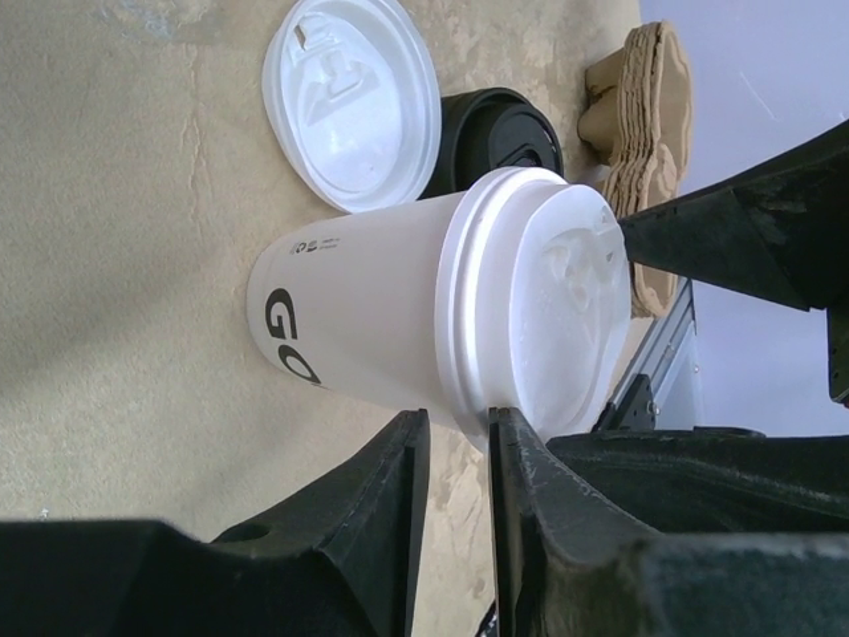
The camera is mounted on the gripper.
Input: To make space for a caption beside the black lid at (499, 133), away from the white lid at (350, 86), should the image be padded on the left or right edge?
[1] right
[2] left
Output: [1] right
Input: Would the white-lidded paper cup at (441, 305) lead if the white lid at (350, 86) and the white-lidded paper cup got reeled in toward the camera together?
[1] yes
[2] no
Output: [1] yes
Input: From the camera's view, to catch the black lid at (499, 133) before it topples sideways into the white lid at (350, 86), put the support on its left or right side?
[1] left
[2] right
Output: [1] left
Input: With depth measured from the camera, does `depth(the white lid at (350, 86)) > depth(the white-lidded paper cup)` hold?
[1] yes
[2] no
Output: [1] yes
